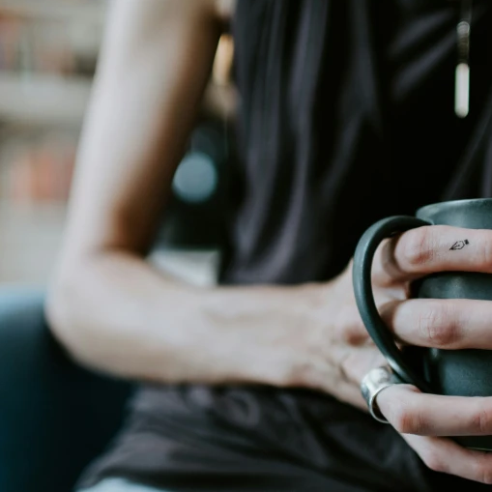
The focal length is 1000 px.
the silver ring at pixel x=376, y=388 real width (cm)	2.2
